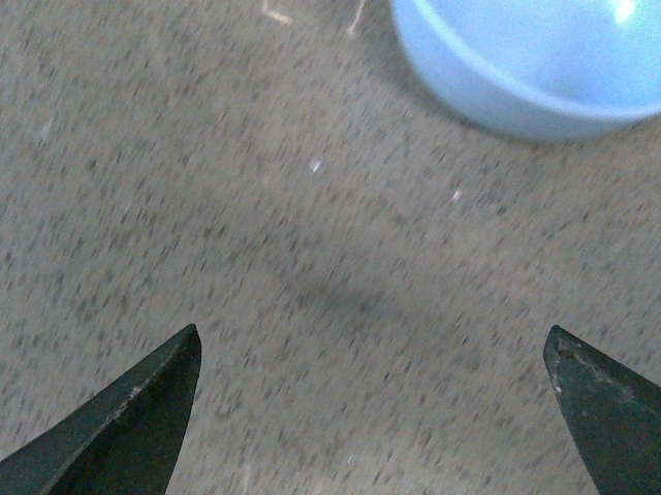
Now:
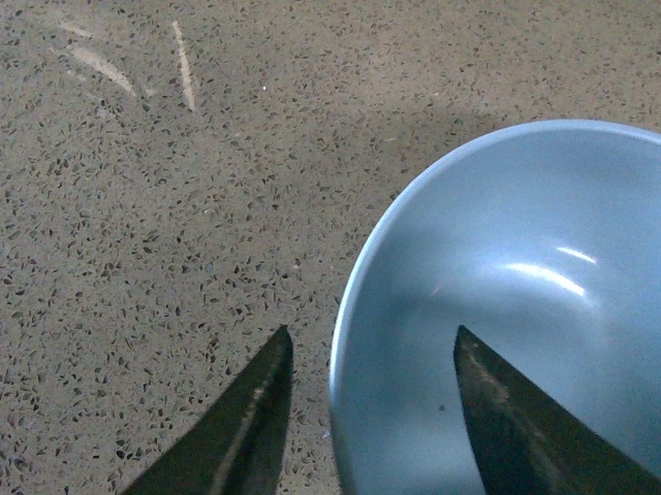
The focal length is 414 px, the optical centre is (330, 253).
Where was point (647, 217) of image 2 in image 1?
out of view
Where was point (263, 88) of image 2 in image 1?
out of view
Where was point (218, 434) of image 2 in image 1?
on the gripper
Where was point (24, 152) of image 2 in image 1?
out of view
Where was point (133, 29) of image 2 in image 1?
out of view
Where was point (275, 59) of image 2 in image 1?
out of view
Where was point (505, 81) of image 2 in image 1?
out of view
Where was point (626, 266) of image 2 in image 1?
out of view
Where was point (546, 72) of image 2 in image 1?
out of view
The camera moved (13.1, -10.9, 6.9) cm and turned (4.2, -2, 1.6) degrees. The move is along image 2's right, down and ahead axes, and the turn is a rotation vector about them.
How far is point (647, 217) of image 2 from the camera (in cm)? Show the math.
Match in image 1: out of view, so can't triangulate
Depth by eye ≈ 12.7 cm
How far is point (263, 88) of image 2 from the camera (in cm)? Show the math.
Match in image 1: out of view, so can't triangulate
Depth by eye ≈ 16.9 cm
